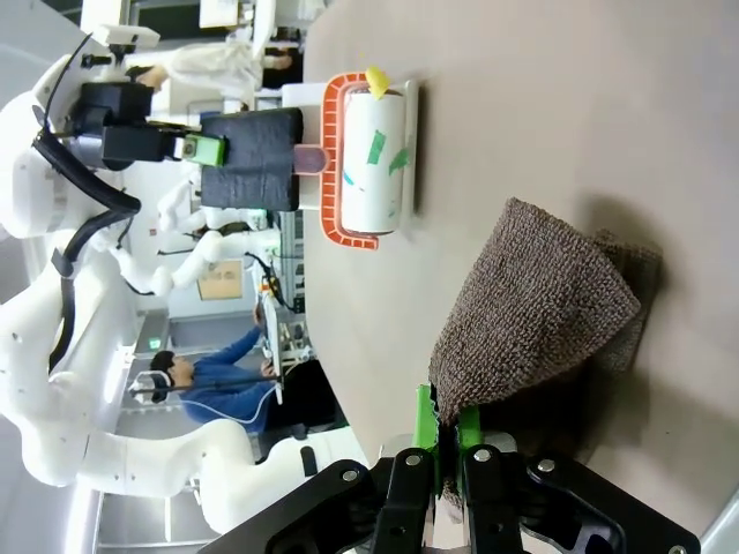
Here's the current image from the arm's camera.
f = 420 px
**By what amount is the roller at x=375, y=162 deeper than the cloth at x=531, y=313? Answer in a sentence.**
My estimate is 0.16m.

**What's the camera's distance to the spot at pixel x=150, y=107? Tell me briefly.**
0.33m.

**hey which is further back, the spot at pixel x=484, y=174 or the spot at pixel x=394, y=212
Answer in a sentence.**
The spot at pixel x=394, y=212 is farther.

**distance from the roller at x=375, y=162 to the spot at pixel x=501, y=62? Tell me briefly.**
Somewhere around 0.11m.

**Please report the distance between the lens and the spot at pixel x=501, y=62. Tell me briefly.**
Estimated at 0.20m.

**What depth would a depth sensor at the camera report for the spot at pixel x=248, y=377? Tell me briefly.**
Looks like 2.49m.

